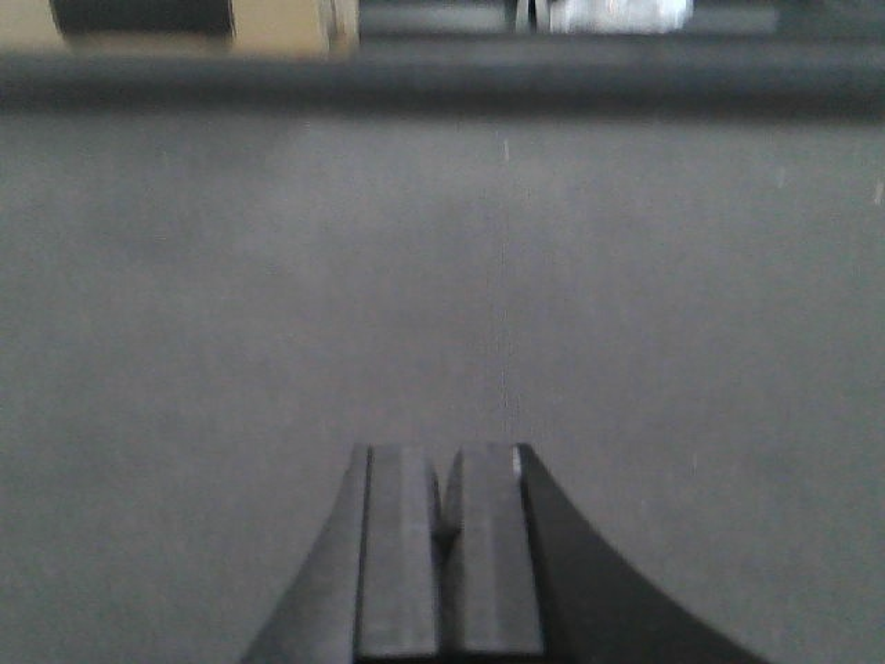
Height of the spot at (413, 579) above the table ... 10.9 inches
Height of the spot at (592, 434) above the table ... 0.0 inches
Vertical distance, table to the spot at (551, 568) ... 11.0 inches
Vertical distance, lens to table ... 13.9 inches
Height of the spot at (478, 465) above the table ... 10.6 inches
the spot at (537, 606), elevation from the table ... 10.9 inches
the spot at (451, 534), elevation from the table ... 10.7 inches
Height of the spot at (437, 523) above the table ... 10.7 inches
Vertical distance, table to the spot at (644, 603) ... 11.1 inches
